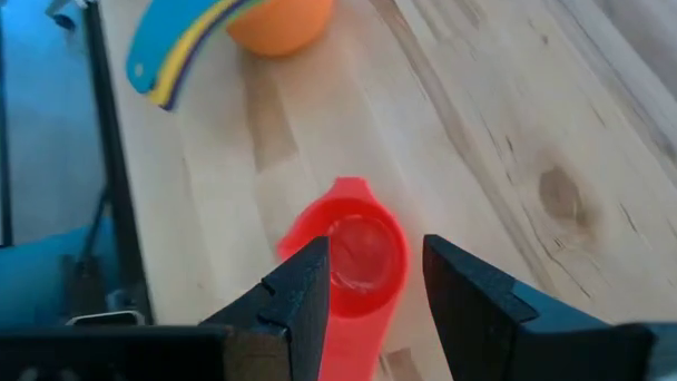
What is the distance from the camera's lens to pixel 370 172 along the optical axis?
208 mm

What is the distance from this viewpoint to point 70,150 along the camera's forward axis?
1.582 meters

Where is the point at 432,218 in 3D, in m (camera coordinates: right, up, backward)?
(0.050, -0.015, -0.190)

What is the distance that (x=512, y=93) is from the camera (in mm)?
190

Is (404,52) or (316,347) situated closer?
(316,347)

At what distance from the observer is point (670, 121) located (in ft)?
0.533

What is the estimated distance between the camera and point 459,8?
0.694ft

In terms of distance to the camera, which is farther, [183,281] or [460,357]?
[183,281]

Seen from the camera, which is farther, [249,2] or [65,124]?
[65,124]

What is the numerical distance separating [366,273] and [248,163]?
10.9 cm

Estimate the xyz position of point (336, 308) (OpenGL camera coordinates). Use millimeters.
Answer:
(-1, -56, -173)

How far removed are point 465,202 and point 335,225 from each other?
6.9cm

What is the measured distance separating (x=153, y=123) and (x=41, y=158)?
181.1 centimetres

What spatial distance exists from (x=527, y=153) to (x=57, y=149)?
1.974 metres

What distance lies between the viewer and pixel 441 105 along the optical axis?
0.202m

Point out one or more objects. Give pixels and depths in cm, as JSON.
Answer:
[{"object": "coral measuring cup", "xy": [356, 260], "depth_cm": 18.7}]

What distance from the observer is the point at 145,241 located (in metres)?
0.254

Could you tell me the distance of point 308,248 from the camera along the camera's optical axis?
3.65 inches
